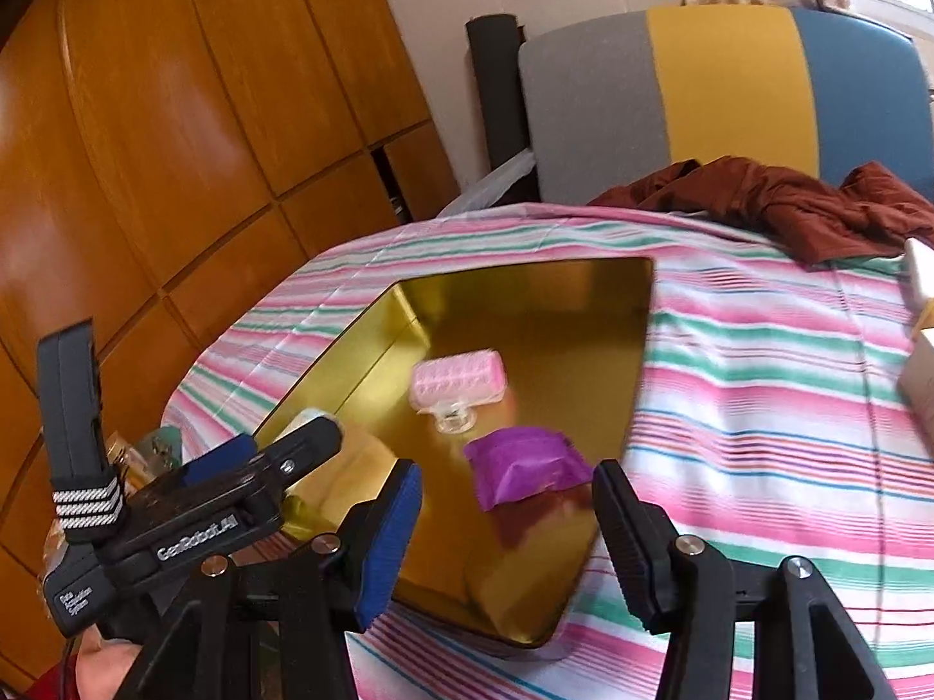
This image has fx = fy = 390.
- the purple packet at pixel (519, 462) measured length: 5.8 centimetres
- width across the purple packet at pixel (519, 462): 4.0 centimetres
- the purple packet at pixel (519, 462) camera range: 20.2 centimetres
